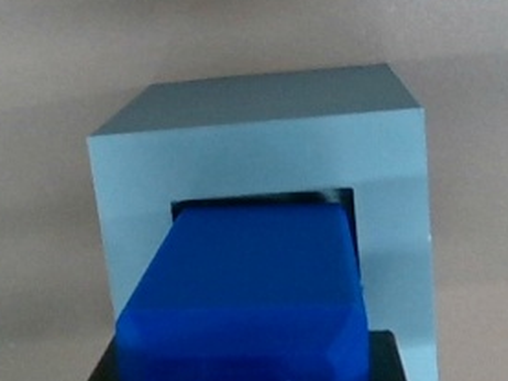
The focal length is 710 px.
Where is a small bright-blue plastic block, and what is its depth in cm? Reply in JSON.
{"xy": [244, 325], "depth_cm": 13.1}
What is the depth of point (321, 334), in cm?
12.9
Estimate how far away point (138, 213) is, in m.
0.20
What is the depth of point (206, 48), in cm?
26.3
